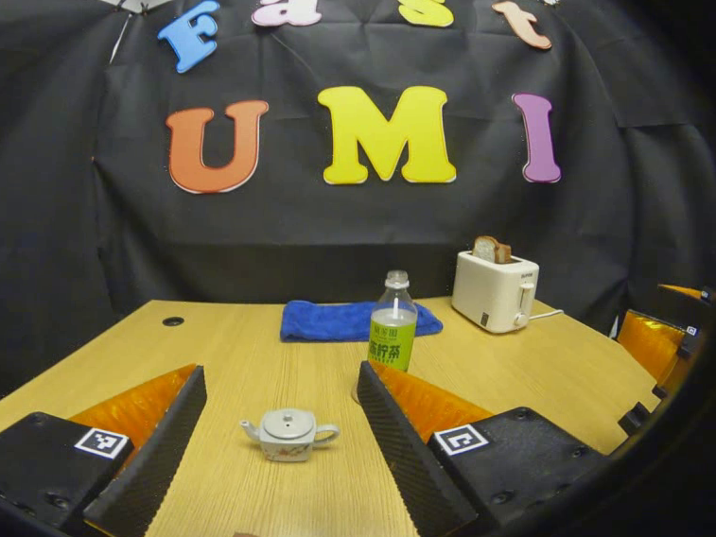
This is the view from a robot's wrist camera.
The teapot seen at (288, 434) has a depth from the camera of 0.24 m.
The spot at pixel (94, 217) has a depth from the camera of 0.64 m.
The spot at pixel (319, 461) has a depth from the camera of 0.27 m.
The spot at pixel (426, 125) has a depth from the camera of 0.70 m.
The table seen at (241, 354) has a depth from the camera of 0.51 m.
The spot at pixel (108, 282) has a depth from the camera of 0.70 m.
